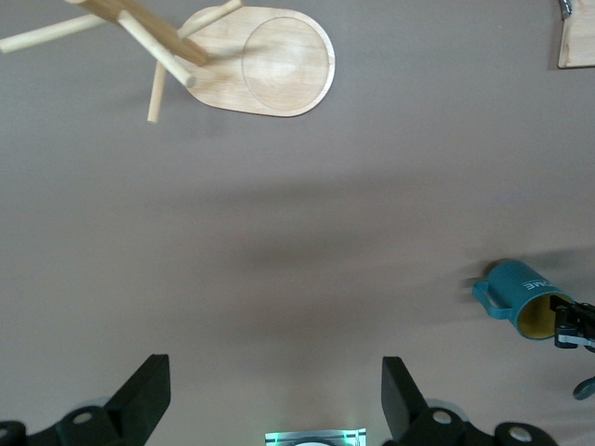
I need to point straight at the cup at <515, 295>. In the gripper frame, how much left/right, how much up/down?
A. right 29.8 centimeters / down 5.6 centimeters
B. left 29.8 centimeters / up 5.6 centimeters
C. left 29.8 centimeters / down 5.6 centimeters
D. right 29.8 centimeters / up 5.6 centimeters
A

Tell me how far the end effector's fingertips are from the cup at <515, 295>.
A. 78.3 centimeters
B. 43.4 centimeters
B

